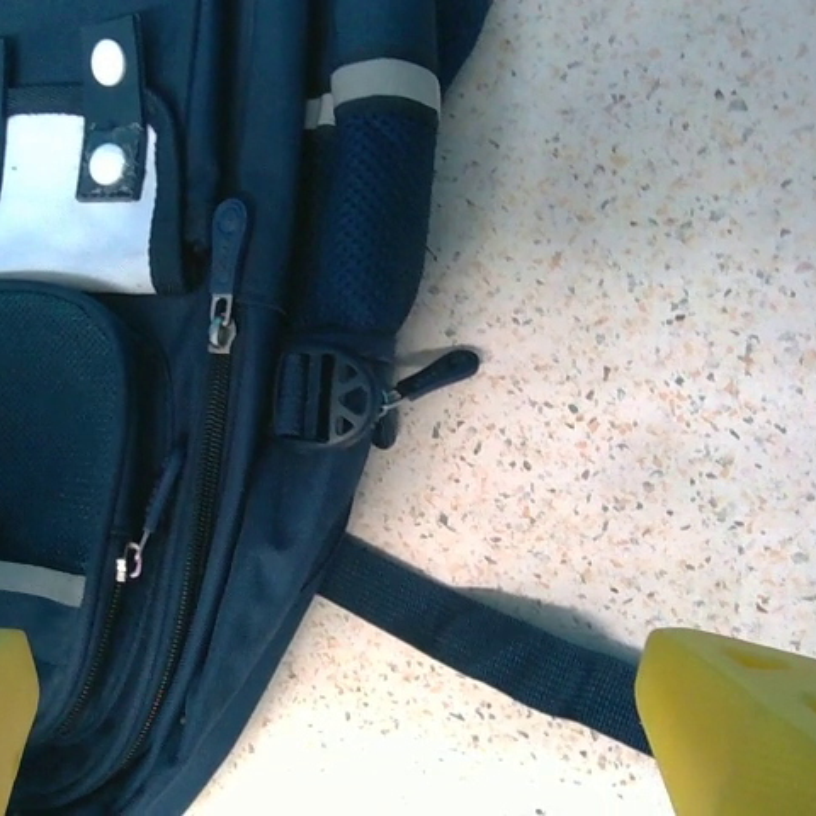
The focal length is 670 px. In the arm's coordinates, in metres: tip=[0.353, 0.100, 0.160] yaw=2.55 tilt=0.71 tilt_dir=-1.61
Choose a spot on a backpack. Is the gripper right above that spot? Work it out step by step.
Backpack: pixel (102, 242)
Where the gripper would land: (513, 563)
Error right in the image ≈ -0.119 m
Error up in the image ≈ 0.109 m
Image right, in the arm's axes = (cos(yaw), sin(yaw)) = (cos(2.55), sin(2.55)) = (-0.830, 0.558)
Image up, in the arm's axes = (-sin(yaw), cos(yaw)) = (-0.558, -0.830)
Move = error right * image right + error up * image up = -0.119 * (-0.830, 0.558) + 0.109 * (-0.558, -0.830) = (0.038, -0.157) m
Target = tip + move = (0.353, 0.100) + (0.038, -0.157) = (0.391, -0.057) m
Length of the move = sqrt(0.038^2 + (-0.157)^2) = 0.162 m
Lined up (within 0.02 m)? 0.162 >= 0.02, so no
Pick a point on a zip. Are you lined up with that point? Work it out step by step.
Zip: pixel (230, 216)
Where the gripper would land: (513, 563)
Error right in the image ≈ -0.070 m
Error up in the image ≈ 0.110 m
Image right, in the arm's axes = (cos(yaw), sin(yaw)) = (cos(2.55), sin(2.55)) = (-0.830, 0.558)
Image up, in the arm's axes = (-sin(yaw), cos(yaw)) = (-0.558, -0.830)
Move = error right * image right + error up * image up = -0.070 * (-0.830, 0.558) + 0.110 * (-0.558, -0.830) = (-0.003, -0.130) m
Target = tip + move = (0.353, 0.100) + (-0.003, -0.130) = (0.350, -0.030) m
Length of the move = sqrt((-0.003)^2 + (-0.130)^2) = 0.130 m
Lined up (within 0.02 m)? 0.130 >= 0.02, so no
